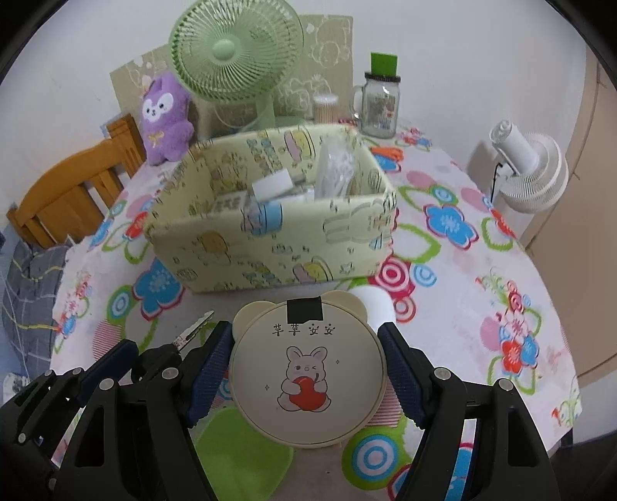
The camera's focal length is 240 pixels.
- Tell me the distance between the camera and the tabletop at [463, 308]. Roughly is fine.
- 0.20 metres
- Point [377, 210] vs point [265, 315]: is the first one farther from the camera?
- yep
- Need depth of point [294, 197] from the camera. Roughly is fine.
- 0.26 metres
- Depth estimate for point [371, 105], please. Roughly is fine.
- 0.38 metres
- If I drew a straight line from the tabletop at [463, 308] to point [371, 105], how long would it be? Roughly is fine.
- 0.40 metres
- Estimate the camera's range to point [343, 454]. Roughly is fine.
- 0.14 metres
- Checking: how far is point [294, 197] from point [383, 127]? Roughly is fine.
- 0.30 metres
